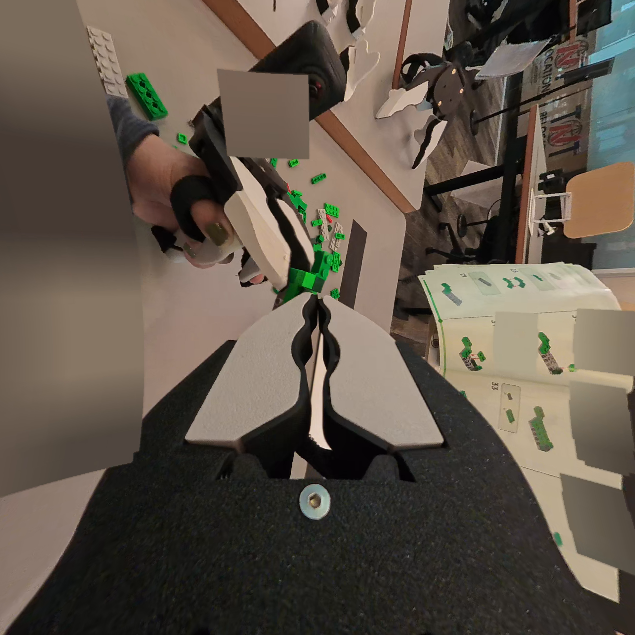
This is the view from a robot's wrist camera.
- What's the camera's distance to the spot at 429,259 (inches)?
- 89.4 inches
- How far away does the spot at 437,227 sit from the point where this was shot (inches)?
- 94.2 inches
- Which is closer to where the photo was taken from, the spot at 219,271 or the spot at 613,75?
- the spot at 219,271
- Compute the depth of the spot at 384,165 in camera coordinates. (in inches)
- 19.4 inches
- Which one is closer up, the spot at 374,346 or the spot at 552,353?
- the spot at 374,346
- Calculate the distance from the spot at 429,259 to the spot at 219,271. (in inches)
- 89.6 inches
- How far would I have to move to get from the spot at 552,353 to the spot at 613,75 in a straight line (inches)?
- 202.0 inches
